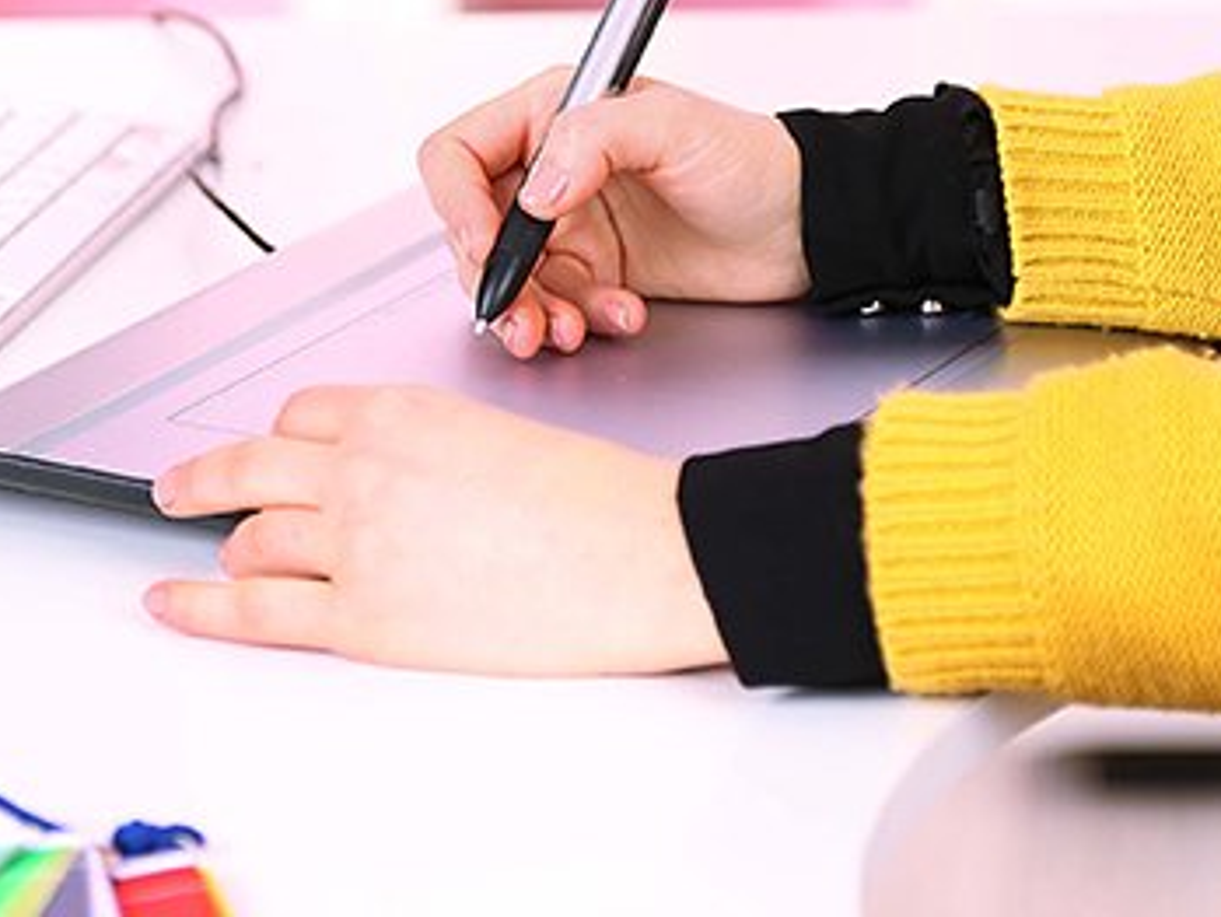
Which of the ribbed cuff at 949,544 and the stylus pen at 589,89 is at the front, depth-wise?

the ribbed cuff

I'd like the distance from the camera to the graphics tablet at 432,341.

approx. 1.95 meters

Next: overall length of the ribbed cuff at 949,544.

approx. 0.08 meters

